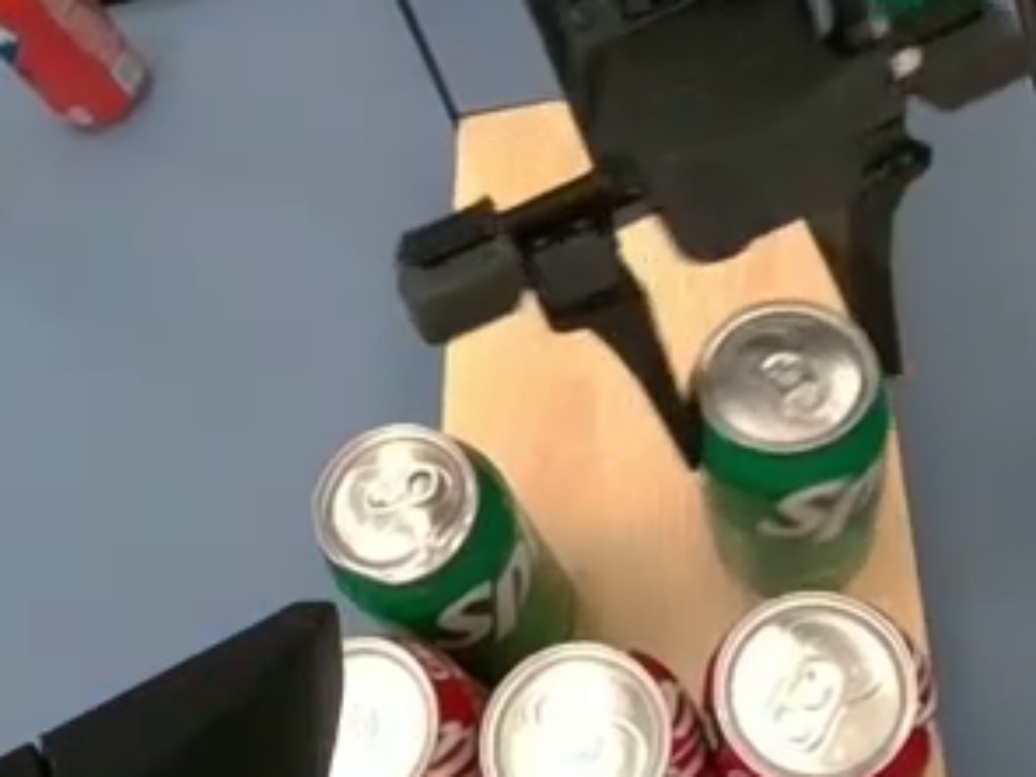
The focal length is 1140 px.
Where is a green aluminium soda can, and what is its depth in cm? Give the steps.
Pixel: (442, 565)
Endpoints: (357, 608), (515, 503)
Size in the image = √((515 - 357)² + (608 - 503)²) = 190 px
Physical size ≈ 5.8 cm
Distance from the camera = focal length × physical size / size in the image = 1140 × 5.8 / 190 = 34.8 cm
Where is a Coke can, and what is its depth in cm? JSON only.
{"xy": [600, 771], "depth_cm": 30.3}
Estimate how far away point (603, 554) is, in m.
0.459
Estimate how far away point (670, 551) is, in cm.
45.3
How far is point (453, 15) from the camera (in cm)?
69.1
